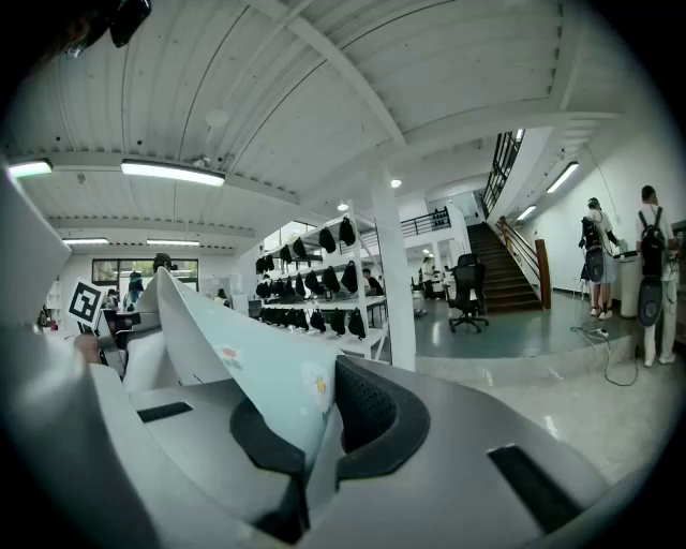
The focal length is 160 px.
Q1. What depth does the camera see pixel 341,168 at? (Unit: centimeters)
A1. 202.7

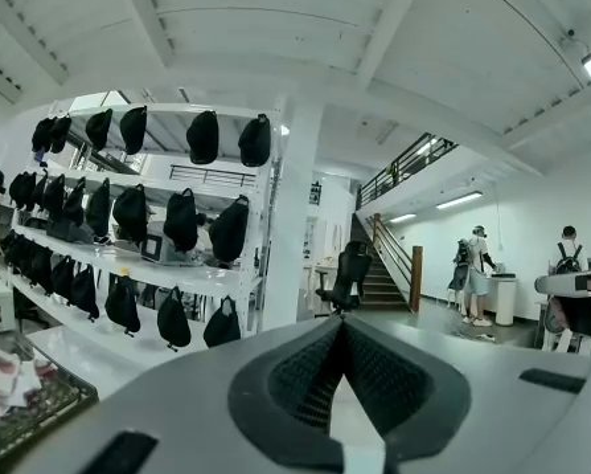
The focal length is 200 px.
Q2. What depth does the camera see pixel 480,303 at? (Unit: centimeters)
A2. 226.2

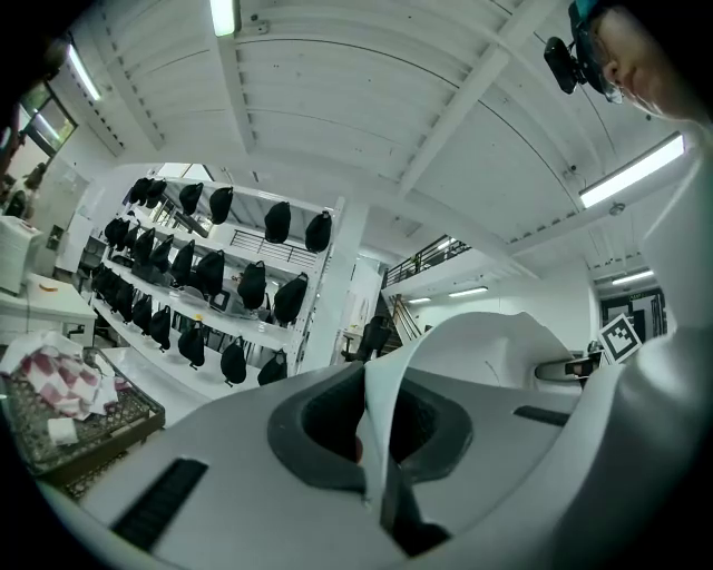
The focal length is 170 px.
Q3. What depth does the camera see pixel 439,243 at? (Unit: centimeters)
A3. 448.9

